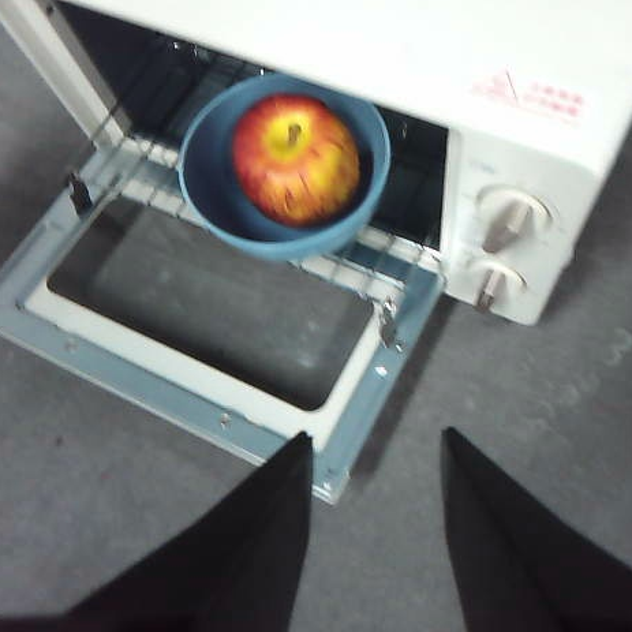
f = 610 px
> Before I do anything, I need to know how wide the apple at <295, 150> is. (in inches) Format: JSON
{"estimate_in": 2.9}
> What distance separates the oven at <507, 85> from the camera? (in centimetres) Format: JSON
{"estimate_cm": 26.7}
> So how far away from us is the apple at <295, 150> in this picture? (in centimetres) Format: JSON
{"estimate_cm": 33.4}
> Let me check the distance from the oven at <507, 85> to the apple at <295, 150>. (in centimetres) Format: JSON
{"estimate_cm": 12.1}
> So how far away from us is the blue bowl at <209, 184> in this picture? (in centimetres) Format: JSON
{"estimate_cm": 35.5}
